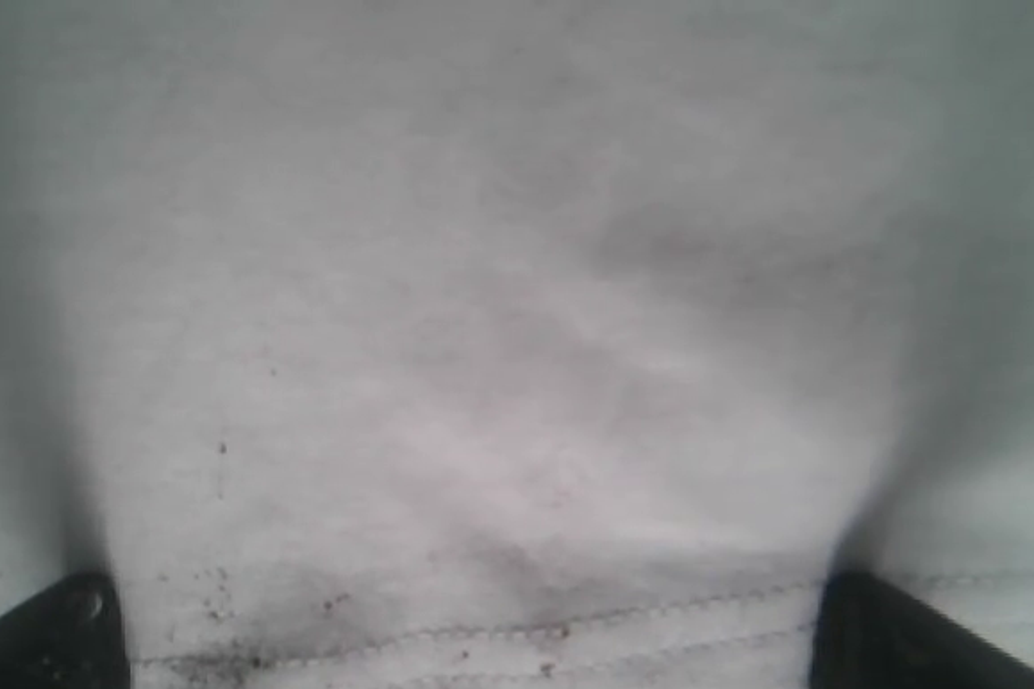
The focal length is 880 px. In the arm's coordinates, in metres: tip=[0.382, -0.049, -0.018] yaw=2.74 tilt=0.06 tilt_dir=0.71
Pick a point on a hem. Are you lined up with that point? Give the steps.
Hem: pixel (511, 666)
Going straight down, the gripper lands at: (478, 627)
Offset right in the image ≈ 0.005 m
Offset up in the image ≈ -0.006 m
Image right, in the arm's axes = (cos(yaw), sin(yaw)) = (cos(2.74), sin(2.74)) = (-0.920, 0.391)
Image up, in the arm's axes = (-sin(yaw), cos(yaw)) = (-0.391, -0.920)
Move = offset right * image right + offset up * image up = 0.005 * (-0.920, 0.391) + (-0.006) * (-0.391, -0.920) = (-0.002, 0.007) m
New position = tip + move = (0.382, -0.049) + (-0.002, 0.007) = (0.380, -0.042) m
Distance to move = sqrt((-0.002)^2 + 0.007^2) = 0.007 m
Lined up (within 0.02 m)? 0.007 < 0.02, so yes
